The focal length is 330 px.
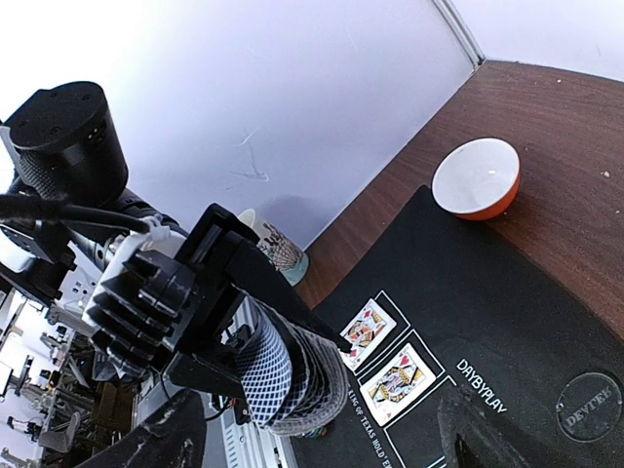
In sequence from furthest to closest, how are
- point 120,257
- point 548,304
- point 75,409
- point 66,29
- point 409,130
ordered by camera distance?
point 75,409 → point 409,130 → point 66,29 → point 548,304 → point 120,257

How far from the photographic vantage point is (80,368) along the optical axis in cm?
278.1

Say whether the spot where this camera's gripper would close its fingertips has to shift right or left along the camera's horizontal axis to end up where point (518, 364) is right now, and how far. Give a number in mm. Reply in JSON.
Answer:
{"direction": "right", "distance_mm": 190}

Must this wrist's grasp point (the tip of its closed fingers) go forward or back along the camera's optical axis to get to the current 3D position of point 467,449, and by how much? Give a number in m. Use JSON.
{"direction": "back", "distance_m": 0.017}

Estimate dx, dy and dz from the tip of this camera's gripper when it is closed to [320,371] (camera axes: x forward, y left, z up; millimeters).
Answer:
(30, 0, 0)

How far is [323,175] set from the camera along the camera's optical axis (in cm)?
64.4

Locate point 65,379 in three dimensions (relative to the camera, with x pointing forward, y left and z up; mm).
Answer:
(2393, 2467, -1454)

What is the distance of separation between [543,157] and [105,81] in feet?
2.252

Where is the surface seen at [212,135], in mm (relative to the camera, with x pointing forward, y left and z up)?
(556, 187, 173)

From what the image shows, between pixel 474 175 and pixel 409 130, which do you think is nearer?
pixel 474 175

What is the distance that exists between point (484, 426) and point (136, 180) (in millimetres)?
625

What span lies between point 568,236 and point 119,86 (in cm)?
68.5

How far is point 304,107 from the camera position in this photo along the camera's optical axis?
22.74 inches

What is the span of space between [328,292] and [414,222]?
0.175 metres

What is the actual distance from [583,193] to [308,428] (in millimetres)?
377

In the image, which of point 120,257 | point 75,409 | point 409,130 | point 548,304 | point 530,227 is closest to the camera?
point 120,257

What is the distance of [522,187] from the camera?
365 mm

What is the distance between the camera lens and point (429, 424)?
28.7 centimetres

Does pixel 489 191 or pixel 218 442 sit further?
pixel 218 442

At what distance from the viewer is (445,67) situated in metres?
0.608

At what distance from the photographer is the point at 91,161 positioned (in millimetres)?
137

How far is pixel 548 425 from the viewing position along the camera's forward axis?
0.672ft

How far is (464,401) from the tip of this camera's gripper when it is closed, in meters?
0.043

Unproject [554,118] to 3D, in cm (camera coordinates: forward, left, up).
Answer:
(37.3, -34.1, 16.3)

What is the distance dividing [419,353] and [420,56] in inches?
21.90

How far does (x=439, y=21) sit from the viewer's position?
560mm

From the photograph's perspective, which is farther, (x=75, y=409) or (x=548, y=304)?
(x=75, y=409)
